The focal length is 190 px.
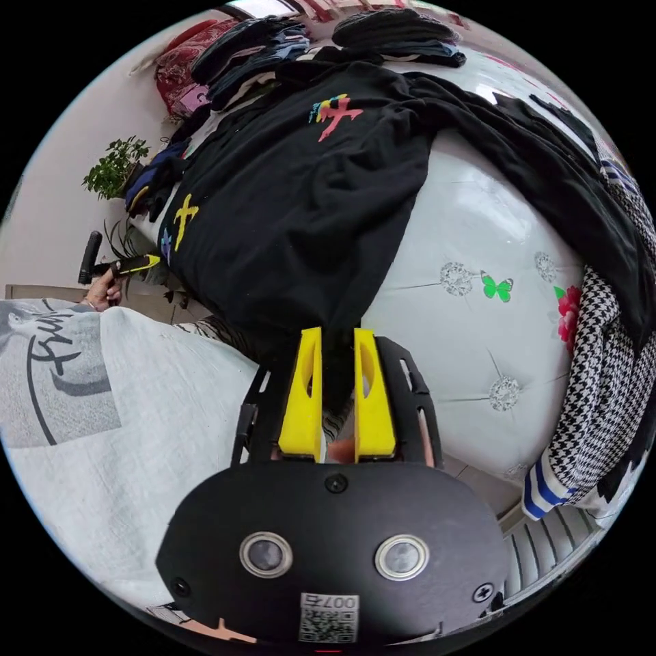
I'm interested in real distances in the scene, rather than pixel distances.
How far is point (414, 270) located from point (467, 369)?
0.329ft

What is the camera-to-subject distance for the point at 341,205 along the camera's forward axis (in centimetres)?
15.9

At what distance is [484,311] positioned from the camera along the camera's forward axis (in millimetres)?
136

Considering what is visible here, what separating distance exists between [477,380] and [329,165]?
27.0 centimetres

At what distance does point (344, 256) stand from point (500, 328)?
0.526ft

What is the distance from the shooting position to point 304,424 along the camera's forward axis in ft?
0.218

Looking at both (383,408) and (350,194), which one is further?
(350,194)

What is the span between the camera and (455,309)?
14.5 cm

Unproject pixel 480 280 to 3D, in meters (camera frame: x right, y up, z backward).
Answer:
(0.138, 0.049, -0.138)

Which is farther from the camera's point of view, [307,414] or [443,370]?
[443,370]

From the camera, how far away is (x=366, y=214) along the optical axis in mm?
155

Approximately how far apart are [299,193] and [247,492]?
25.3 cm

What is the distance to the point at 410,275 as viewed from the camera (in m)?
0.159

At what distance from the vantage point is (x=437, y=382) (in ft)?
0.491

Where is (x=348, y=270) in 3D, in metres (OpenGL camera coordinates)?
(0.019, 0.058, -0.169)

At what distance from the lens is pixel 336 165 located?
169mm

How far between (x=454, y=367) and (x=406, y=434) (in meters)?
0.118

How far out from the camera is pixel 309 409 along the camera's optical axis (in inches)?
2.82

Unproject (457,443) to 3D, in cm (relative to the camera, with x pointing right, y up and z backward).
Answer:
(12.6, -10.5, -14.4)

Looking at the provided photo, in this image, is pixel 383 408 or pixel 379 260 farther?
pixel 379 260

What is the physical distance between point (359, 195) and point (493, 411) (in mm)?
238
